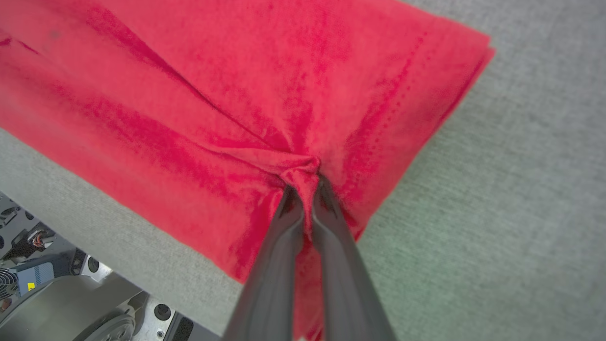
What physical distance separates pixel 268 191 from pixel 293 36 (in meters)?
0.064

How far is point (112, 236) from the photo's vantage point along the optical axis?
130 millimetres

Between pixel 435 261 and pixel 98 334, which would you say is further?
pixel 98 334

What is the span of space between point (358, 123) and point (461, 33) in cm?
4.9

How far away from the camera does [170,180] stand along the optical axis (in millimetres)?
108

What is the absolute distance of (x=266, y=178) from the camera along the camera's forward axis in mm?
102

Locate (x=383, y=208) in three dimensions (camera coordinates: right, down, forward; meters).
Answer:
(0.033, 0.015, 0.098)

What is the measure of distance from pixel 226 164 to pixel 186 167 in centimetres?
1.9

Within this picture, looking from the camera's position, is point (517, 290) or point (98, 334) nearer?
point (517, 290)

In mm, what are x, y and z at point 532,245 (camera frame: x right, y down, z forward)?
(91, 30, 91)

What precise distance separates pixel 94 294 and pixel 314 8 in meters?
0.431

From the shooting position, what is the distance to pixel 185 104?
104mm

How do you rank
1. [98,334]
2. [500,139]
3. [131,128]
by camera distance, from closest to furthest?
[500,139] → [131,128] → [98,334]

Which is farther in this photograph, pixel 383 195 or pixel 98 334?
pixel 98 334

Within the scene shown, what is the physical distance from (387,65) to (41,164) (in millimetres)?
189

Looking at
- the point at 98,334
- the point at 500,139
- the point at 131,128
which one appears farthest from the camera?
the point at 98,334

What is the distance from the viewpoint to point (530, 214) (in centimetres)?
8.9

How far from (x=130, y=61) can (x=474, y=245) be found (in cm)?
16.8

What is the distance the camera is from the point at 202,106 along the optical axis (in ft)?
0.340

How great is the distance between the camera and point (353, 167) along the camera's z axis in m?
0.093

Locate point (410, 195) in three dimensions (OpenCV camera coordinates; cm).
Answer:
(4.3, 1.0, 9.6)

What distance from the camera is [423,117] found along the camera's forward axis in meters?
0.088

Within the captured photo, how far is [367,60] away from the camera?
8.8cm
